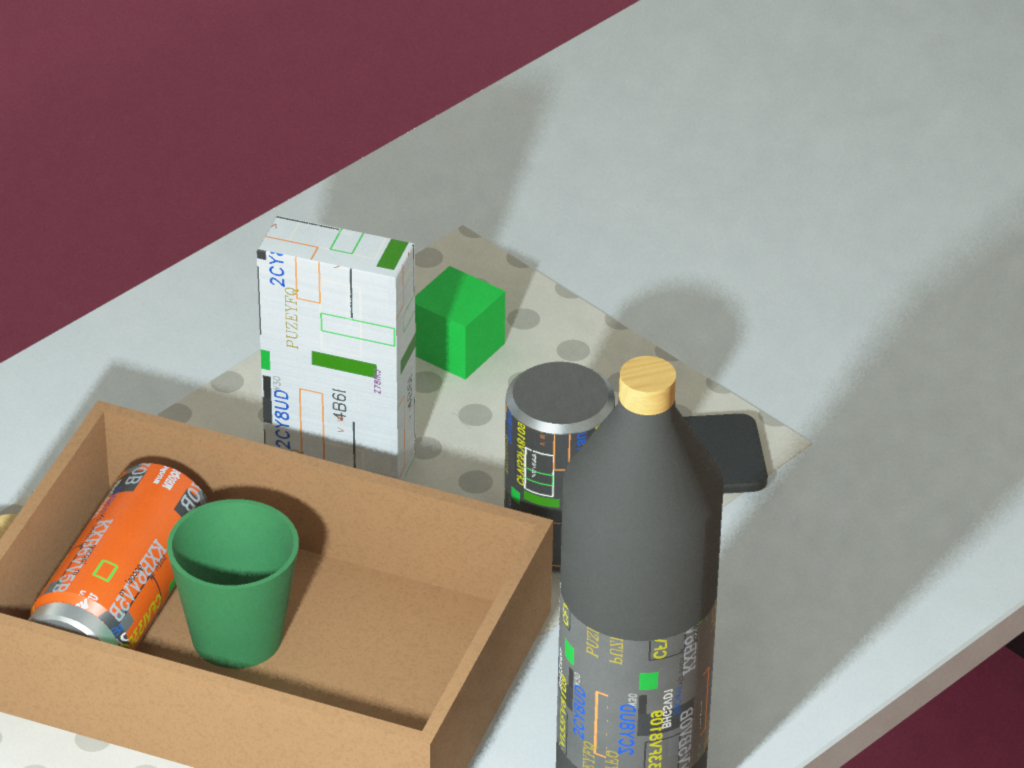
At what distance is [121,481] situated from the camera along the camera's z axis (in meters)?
2.446

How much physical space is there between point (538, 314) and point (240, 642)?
0.387m

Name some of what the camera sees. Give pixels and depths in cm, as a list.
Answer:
- jar (121, 559): 238.5 cm
- block (459, 322): 258.7 cm

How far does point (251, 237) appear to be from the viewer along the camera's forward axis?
2.726 m

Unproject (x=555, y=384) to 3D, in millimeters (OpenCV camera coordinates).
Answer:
(26, 0, 2424)

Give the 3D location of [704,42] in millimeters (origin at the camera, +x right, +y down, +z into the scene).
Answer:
(139, -247, 2902)

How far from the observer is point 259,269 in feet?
8.024

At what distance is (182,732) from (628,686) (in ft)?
0.904

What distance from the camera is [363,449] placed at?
8.252 ft

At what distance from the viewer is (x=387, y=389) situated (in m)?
2.476

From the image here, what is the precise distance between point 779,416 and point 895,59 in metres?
0.405

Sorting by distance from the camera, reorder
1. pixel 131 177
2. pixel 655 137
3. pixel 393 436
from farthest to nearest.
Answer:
pixel 131 177, pixel 655 137, pixel 393 436

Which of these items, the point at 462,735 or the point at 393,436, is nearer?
the point at 462,735

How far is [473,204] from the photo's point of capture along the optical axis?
275.6cm

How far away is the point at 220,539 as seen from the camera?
241.5cm

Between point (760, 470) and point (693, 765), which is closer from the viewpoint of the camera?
point (693, 765)

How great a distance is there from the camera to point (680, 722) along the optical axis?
2264 millimetres

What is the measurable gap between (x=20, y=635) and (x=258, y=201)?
1795 mm
